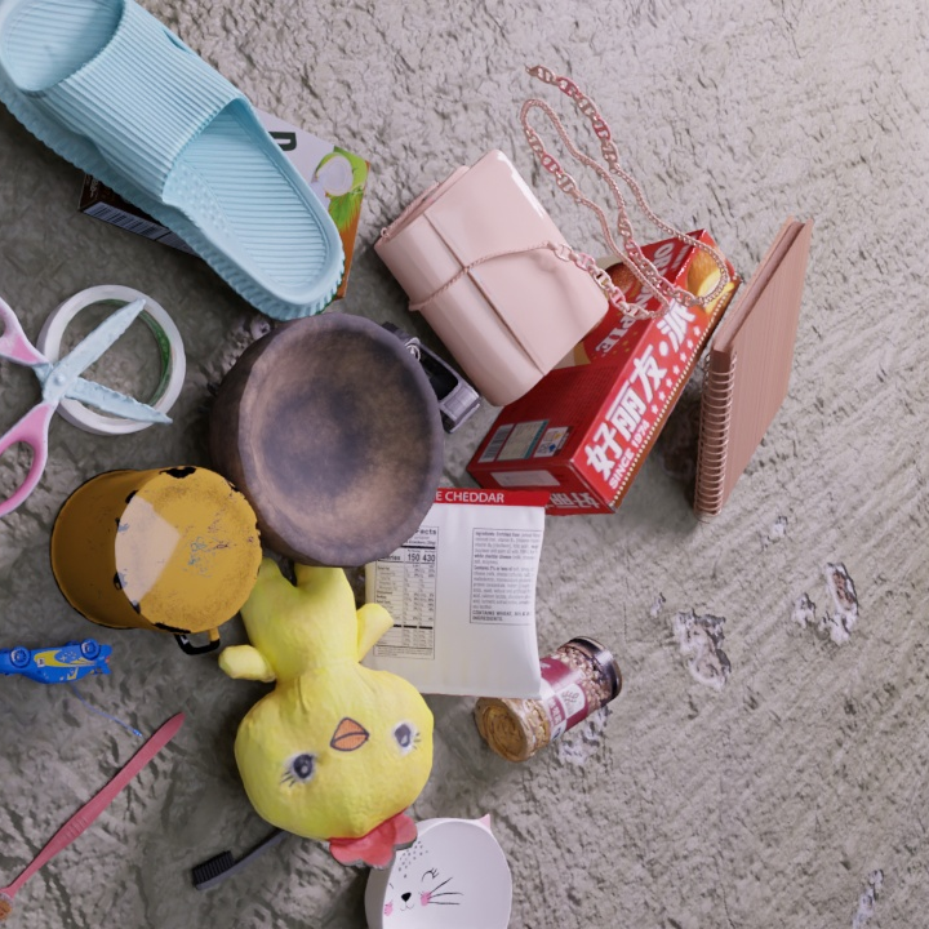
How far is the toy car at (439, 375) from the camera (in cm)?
83.8
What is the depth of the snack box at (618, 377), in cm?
90.3
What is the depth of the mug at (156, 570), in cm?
71.0
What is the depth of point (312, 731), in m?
0.725
